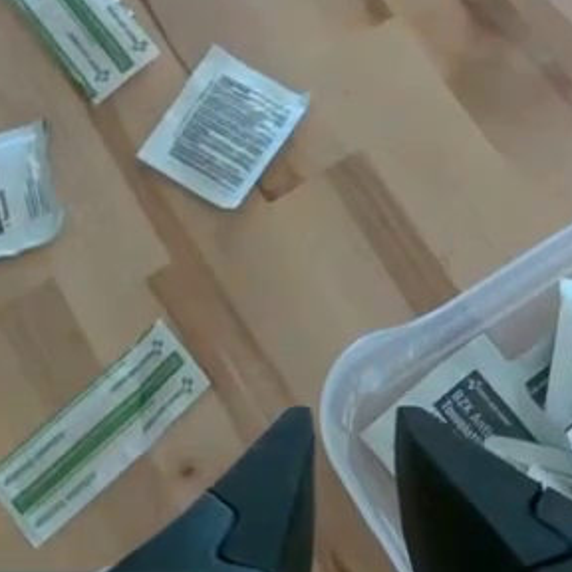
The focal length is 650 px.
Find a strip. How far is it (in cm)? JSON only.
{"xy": [46, 481], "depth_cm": 24.0}
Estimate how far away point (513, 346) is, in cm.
23.4
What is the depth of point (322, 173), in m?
0.257
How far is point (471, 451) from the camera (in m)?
0.087
